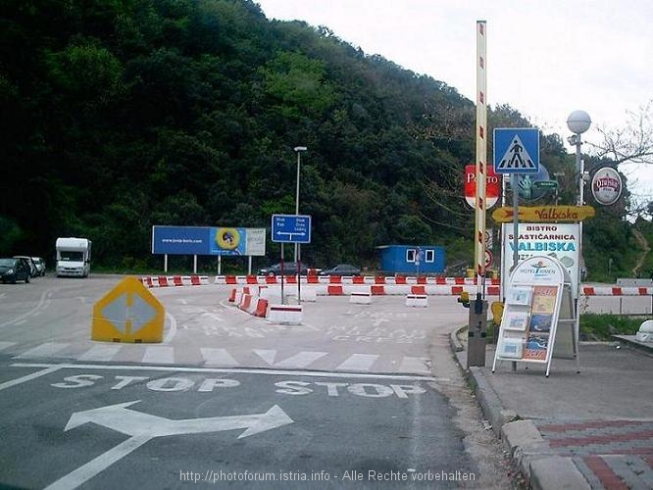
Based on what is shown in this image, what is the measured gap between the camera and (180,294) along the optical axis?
40.8m

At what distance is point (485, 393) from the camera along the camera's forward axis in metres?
10.5

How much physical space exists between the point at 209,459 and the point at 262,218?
220ft

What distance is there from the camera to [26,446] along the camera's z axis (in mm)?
7438

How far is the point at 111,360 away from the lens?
46.6 feet

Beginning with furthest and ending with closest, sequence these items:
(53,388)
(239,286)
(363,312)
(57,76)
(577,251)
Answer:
1. (57,76)
2. (239,286)
3. (363,312)
4. (577,251)
5. (53,388)

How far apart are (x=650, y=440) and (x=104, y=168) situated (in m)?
70.1

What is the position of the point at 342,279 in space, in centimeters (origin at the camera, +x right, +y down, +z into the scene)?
(100, 216, 5016)

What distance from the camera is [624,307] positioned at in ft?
109

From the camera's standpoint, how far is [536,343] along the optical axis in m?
12.3

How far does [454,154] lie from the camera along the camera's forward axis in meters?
49.5

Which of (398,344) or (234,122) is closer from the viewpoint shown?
(398,344)

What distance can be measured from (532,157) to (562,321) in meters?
2.63

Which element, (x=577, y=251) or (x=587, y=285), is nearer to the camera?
(x=577, y=251)

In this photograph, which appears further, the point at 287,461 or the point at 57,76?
the point at 57,76

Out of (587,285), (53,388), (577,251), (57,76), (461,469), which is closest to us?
(461,469)

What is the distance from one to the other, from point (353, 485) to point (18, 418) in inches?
163

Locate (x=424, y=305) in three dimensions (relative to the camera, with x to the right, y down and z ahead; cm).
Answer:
(423, 261, 3500)

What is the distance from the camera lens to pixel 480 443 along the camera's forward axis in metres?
8.34

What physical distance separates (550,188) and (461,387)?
16.5 feet

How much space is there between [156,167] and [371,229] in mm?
20594

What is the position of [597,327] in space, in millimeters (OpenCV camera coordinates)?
(6558, 2004, 19547)

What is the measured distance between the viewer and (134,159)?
246 feet
